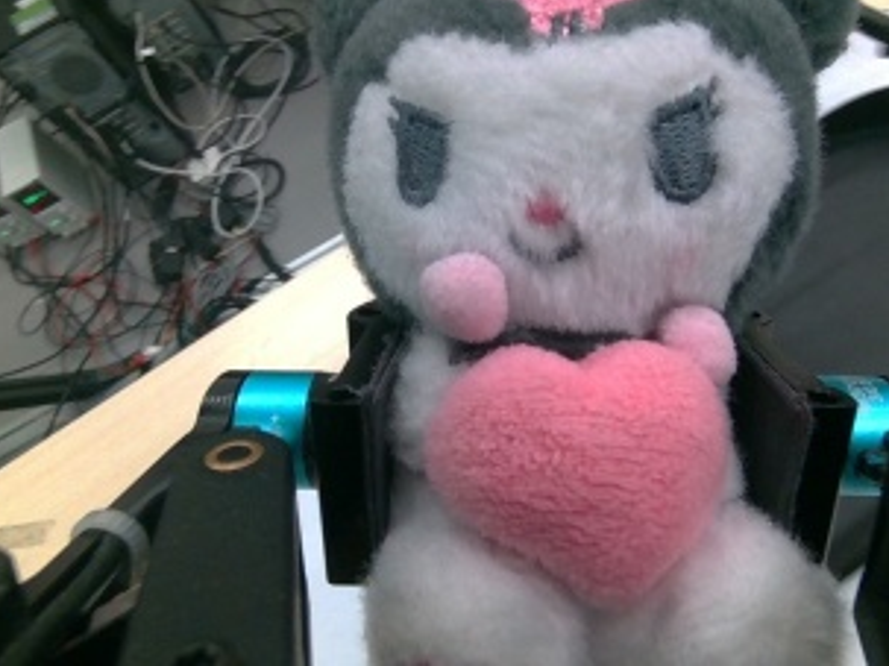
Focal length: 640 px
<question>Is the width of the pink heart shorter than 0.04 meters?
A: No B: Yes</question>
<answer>B</answer>
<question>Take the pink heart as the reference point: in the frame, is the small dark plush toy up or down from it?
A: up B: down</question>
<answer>A</answer>
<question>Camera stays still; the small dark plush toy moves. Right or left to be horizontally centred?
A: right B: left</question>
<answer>B</answer>
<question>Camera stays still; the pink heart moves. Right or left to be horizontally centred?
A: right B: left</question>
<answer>B</answer>
